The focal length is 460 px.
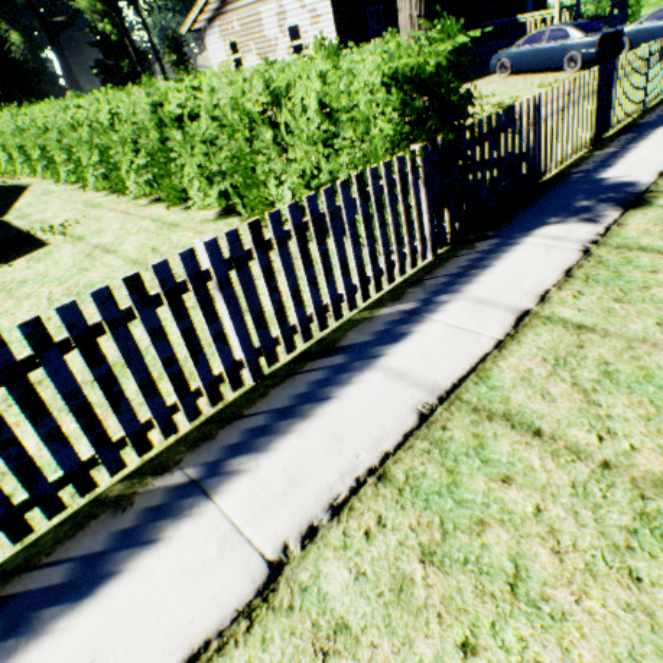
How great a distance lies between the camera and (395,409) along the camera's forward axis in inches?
126

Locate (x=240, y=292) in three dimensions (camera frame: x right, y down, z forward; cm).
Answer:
(-106, -48, 551)

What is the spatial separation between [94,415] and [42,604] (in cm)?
99

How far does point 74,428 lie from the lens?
13.1 ft

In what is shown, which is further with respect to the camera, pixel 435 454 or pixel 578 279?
pixel 578 279

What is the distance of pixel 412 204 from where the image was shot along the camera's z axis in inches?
185

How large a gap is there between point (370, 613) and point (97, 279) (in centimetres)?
619

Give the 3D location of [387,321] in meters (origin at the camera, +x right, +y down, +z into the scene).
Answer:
(0.52, -0.10, 4.14)

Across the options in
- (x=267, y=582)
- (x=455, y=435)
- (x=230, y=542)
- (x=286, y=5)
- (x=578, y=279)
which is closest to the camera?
(x=267, y=582)

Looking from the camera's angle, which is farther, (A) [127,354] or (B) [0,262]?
(B) [0,262]

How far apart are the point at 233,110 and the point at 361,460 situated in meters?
5.04

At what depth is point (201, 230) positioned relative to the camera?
790cm

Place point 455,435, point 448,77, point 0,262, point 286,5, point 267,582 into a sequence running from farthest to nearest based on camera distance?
point 286,5 → point 0,262 → point 448,77 → point 455,435 → point 267,582

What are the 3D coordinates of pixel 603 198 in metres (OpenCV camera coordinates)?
(3.40, -1.66, 5.44)

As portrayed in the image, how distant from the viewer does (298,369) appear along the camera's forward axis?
3.83 metres

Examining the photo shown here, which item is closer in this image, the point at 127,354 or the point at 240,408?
the point at 127,354

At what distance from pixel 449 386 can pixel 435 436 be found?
1.59 ft

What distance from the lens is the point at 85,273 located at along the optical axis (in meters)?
7.17

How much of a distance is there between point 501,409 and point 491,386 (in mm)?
229

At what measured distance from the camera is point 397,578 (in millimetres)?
2272

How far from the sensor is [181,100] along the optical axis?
24.2ft

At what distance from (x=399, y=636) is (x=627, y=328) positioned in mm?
2659

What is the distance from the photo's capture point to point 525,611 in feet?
6.66
